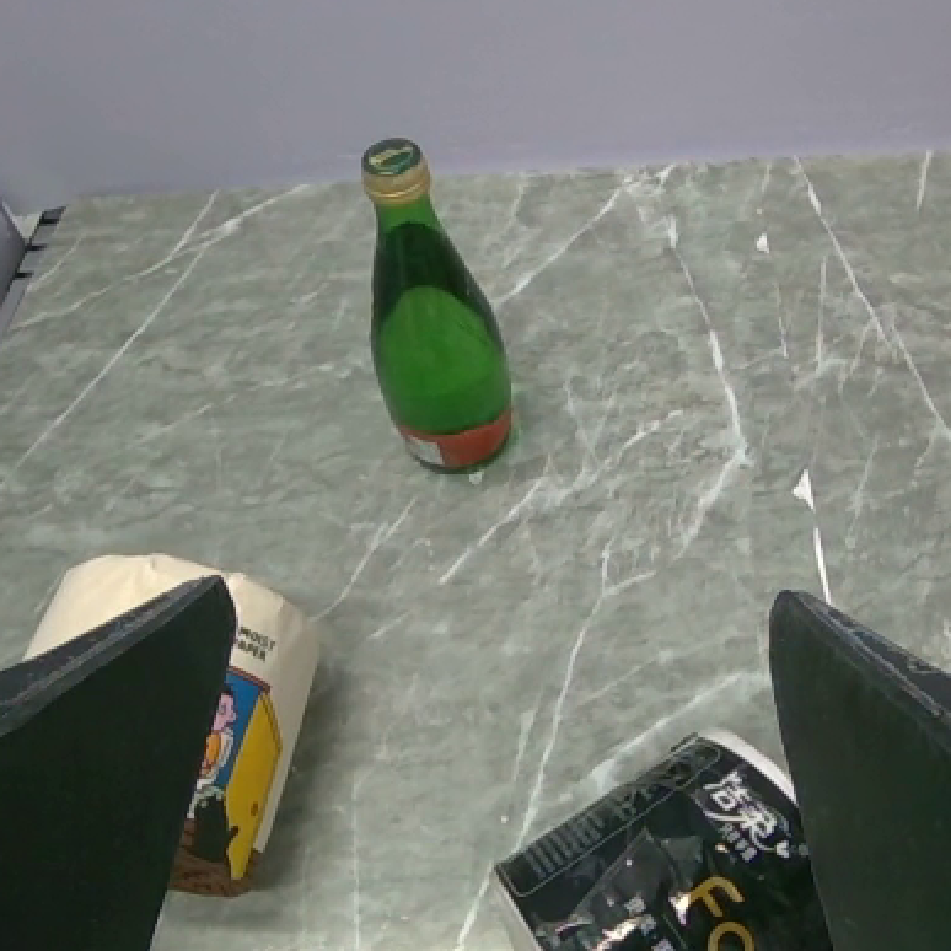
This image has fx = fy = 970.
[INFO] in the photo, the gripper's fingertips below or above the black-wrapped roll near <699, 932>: above
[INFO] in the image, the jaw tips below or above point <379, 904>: above
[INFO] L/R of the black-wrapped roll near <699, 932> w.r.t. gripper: right
